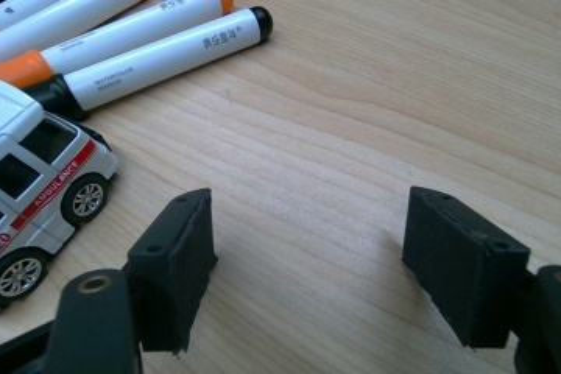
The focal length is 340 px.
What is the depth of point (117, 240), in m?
0.11
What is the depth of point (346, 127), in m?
0.13
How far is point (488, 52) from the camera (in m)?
0.16
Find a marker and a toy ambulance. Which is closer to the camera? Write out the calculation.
Marker: pixel (70, 94), depth ≈ 12.7 cm
Toy ambulance: pixel (33, 164), depth ≈ 9.1 cm
Depths: 9.1 < 12.7
Closer: toy ambulance
